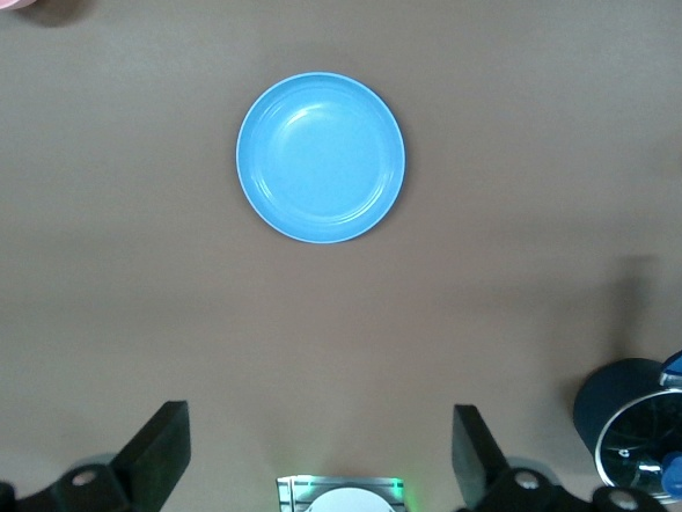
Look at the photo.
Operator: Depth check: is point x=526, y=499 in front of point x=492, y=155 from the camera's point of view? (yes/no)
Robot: yes
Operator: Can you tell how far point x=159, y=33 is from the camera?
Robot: 51.9 cm
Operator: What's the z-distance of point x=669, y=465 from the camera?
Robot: 50.5 cm
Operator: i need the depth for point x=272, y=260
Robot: 58.9 cm
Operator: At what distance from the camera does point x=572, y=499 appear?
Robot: 10.4 cm
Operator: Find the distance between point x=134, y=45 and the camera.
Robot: 52.5 cm
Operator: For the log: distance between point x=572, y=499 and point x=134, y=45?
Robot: 59.7 cm
